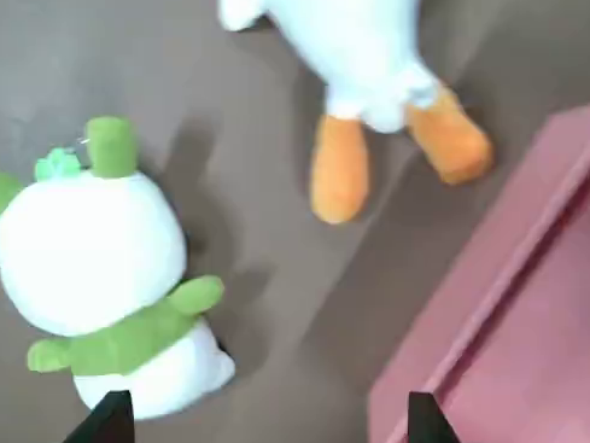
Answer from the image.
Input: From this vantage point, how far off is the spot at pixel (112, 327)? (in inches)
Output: 12.9 inches.
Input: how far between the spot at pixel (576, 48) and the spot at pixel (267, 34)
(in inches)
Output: 9.8 inches.
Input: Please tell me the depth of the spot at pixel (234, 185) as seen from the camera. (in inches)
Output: 15.7 inches.
